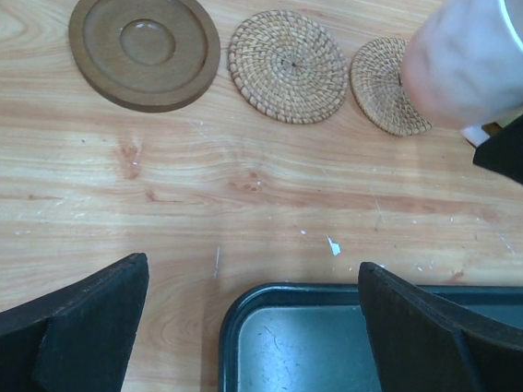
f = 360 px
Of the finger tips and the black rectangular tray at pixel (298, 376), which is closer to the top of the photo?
the finger tips
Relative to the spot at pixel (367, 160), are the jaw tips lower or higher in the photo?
lower
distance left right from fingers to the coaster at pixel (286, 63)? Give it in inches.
0.9 in to the right
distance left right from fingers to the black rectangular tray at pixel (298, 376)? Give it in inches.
1.3 in to the right
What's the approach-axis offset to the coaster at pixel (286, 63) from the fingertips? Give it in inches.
8.5 in
